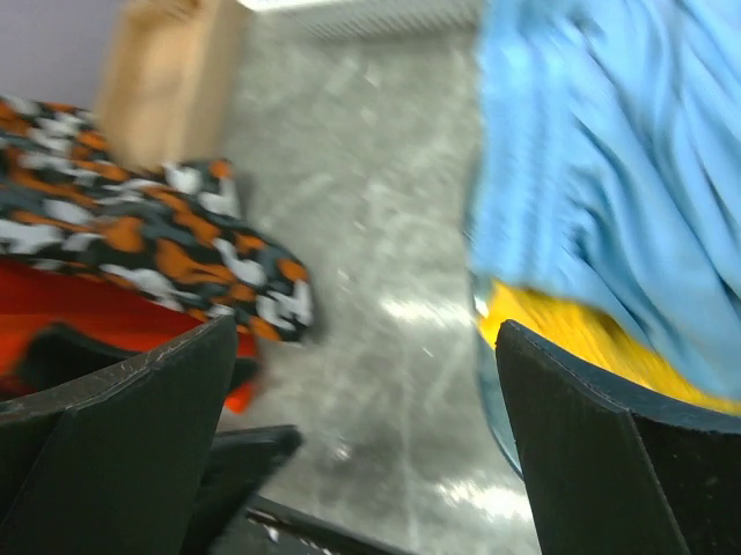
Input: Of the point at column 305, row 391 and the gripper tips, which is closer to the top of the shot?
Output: the gripper tips
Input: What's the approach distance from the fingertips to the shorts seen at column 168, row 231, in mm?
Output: 179
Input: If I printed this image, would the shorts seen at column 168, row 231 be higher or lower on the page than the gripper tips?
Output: higher
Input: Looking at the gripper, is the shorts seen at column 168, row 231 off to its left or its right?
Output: left
